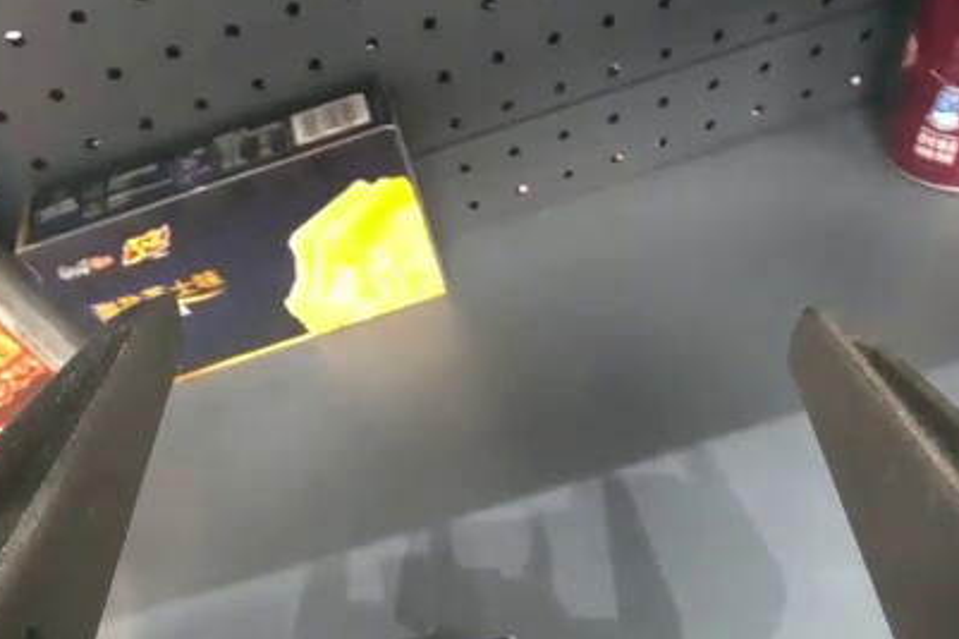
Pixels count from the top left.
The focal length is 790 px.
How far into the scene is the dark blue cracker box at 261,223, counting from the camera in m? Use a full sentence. From where the picture was taken, the dark blue cracker box at 261,223 is about 0.327 meters away.
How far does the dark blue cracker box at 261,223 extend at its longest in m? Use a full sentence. The object referred to as the dark blue cracker box at 261,223 is roughly 0.160 meters long.
